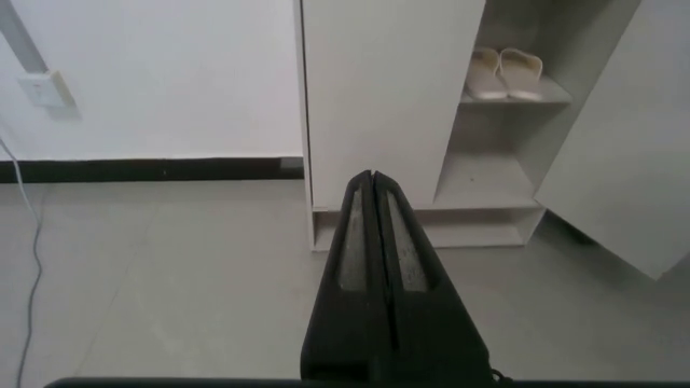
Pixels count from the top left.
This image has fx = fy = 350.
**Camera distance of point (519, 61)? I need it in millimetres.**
723 millimetres

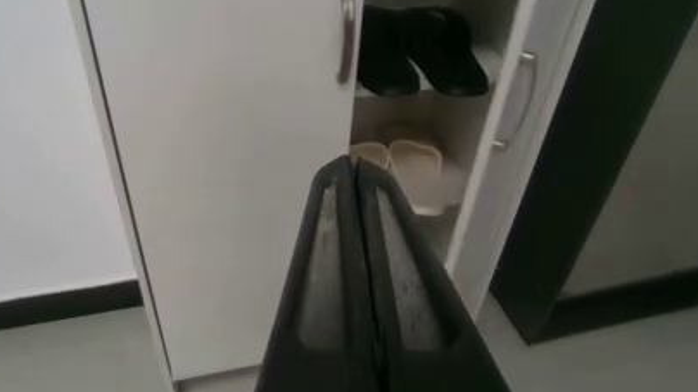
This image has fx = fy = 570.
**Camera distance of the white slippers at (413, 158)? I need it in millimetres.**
925 millimetres

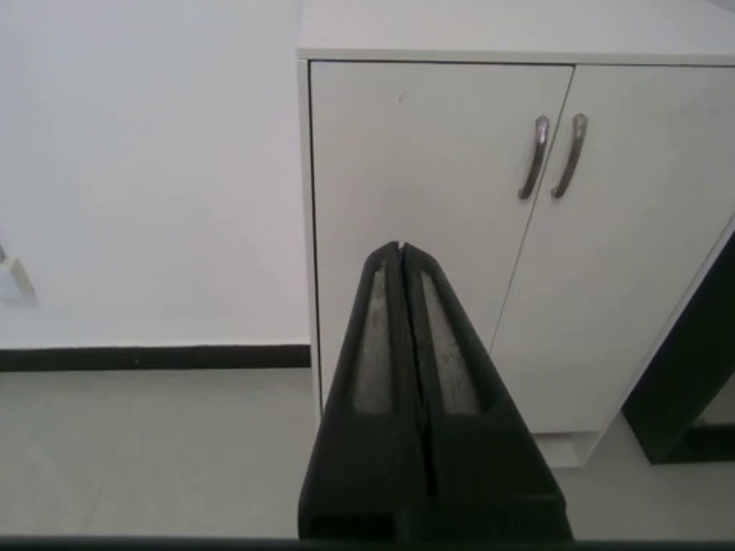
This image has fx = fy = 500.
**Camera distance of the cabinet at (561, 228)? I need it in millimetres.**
608 millimetres

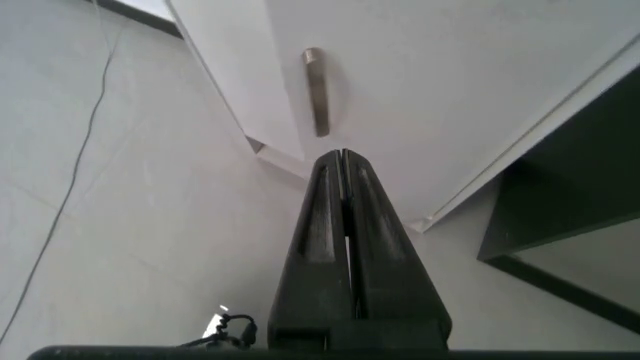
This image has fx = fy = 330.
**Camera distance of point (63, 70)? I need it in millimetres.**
1282 millimetres

